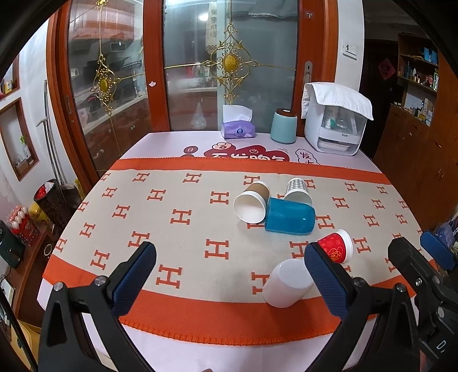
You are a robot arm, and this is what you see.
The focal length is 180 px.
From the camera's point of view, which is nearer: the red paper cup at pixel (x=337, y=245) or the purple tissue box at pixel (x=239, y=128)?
That's the red paper cup.

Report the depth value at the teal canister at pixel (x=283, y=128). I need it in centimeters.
Roughly 65.2 cm from the viewpoint.

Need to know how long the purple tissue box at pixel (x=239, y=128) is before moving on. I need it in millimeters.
Maybe 145 mm.

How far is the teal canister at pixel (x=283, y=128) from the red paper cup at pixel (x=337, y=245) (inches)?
Somewhere around 20.9 in.

